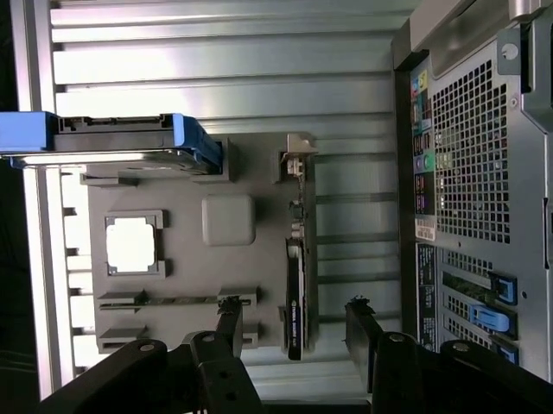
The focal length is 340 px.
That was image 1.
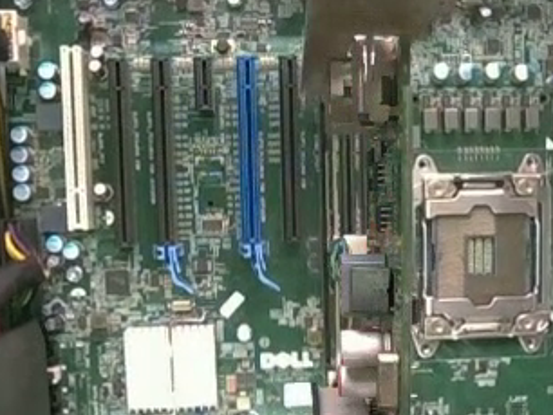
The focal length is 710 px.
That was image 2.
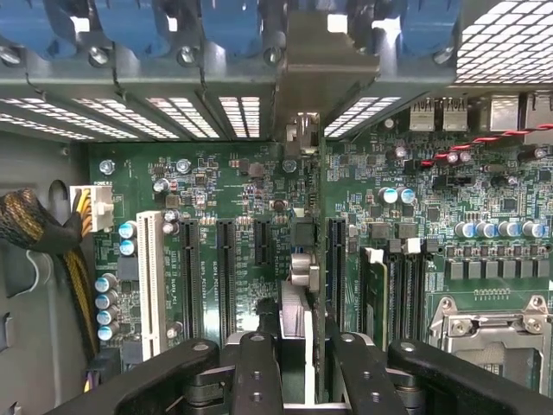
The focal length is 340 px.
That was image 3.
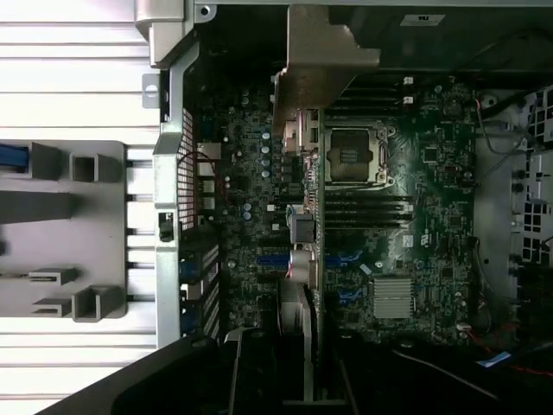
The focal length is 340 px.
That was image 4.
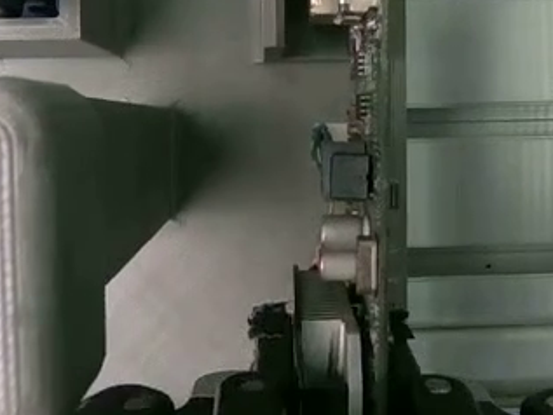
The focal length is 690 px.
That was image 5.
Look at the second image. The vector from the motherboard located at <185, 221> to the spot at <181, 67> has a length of 7.5 centimetres.
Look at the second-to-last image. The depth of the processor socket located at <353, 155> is 37.5 centimetres.
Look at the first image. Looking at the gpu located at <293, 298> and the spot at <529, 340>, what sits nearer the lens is the spot at <529, 340>.
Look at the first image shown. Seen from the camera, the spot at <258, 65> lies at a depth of 32.8 centimetres.
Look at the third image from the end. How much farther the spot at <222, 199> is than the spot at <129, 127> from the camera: 4.8 centimetres.
